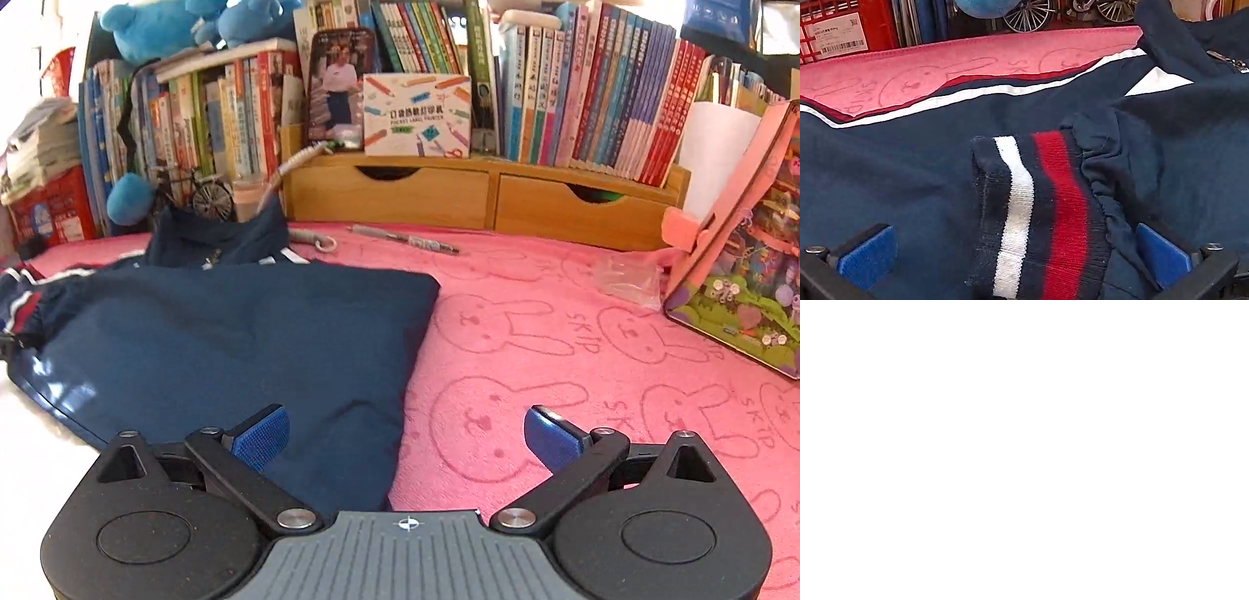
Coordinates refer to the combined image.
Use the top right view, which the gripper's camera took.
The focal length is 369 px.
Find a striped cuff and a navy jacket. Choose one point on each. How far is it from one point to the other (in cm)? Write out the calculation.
Striped cuff: at (1044, 214), depth ≈ 13.8 cm
Navy jacket: at (813, 185), depth ≈ 19.4 cm
Difference across the image ≈ 13.2 cm
Depth difference = 19.4 - 13.8 = 5.6 cm
Distance = √(difference across the image² + depth difference²) = √(13.2² + 5.6²) = 14.3 cm
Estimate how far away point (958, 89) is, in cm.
24.5
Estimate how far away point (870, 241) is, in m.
0.12
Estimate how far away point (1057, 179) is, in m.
0.15
